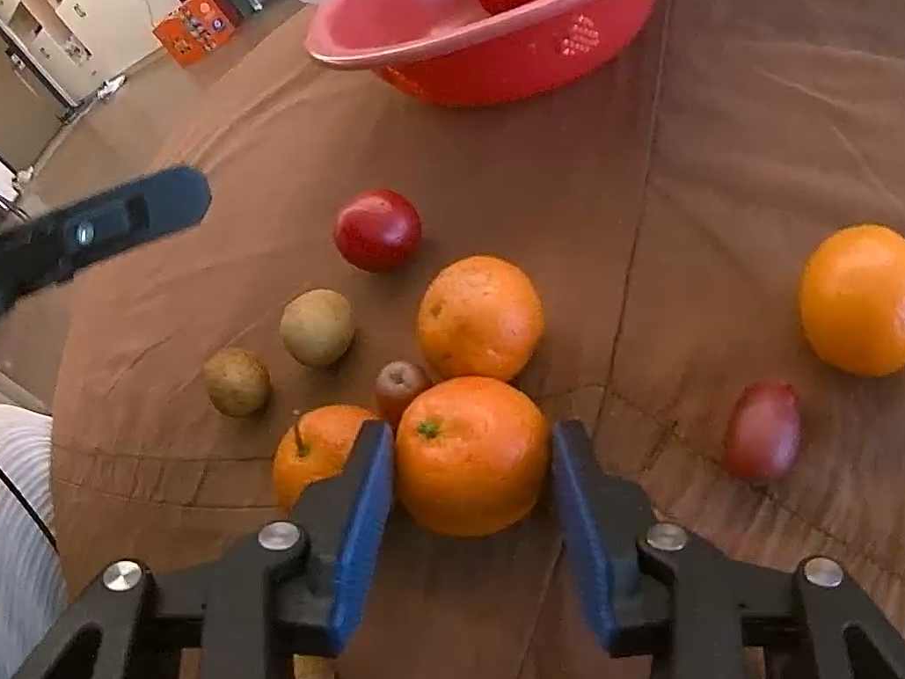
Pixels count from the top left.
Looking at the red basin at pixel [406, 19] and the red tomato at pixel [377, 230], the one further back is the red basin.
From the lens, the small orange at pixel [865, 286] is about 9.6 centimeters away.
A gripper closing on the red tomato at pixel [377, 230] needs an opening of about 3.0 centimeters.
